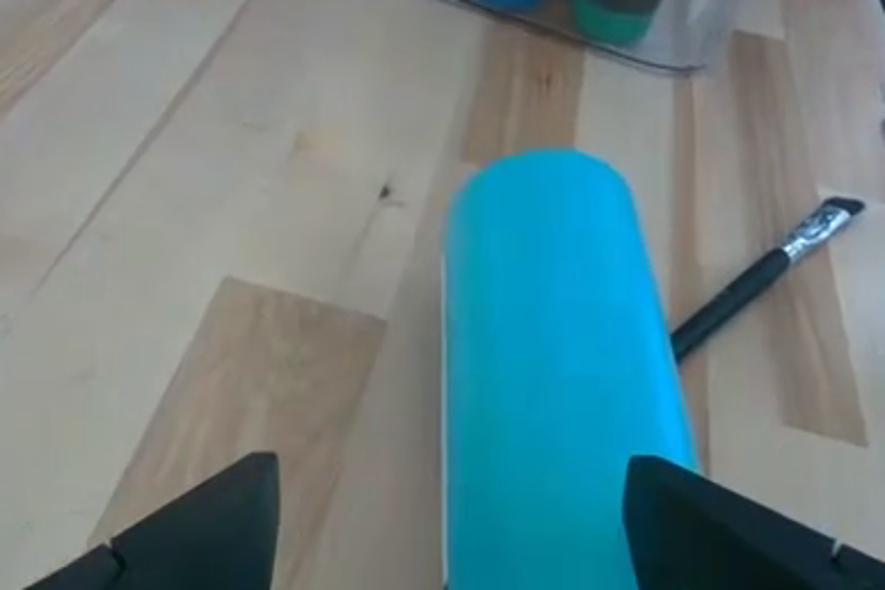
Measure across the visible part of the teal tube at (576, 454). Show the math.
True size ~ 4.5 cm
Edge pixels: (443, 456), (693, 454)
Size in pixels = sqrt((693 - 443)**2 + (456 - 454)**2) = 250 px
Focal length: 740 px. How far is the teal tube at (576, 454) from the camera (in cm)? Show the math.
Depth = focal length * true size / size in pixels = 740 * 4.5 / 250 = 13.3 cm
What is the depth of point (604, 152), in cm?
26.1
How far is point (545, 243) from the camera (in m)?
0.159
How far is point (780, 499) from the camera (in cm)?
18.3
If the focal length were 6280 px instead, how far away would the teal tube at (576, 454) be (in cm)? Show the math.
Depth = focal length * true size / size in pixels = 6280 * 4.5 / 250 = 113.0 cm
